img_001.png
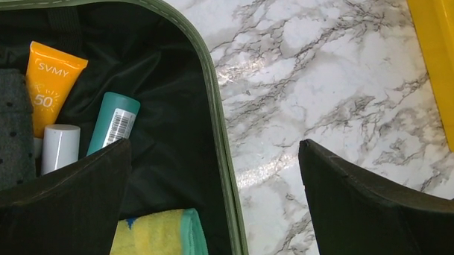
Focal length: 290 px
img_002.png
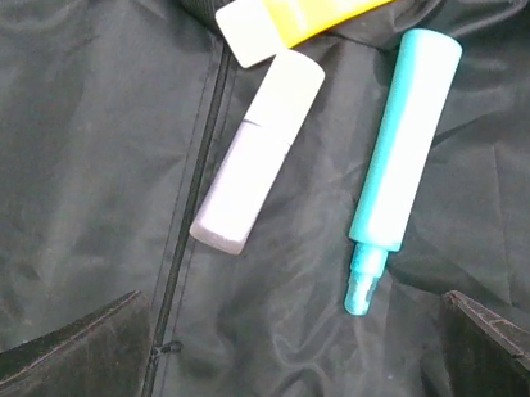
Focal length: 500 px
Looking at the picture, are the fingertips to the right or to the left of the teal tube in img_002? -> Left
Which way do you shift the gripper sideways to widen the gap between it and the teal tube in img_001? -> Right
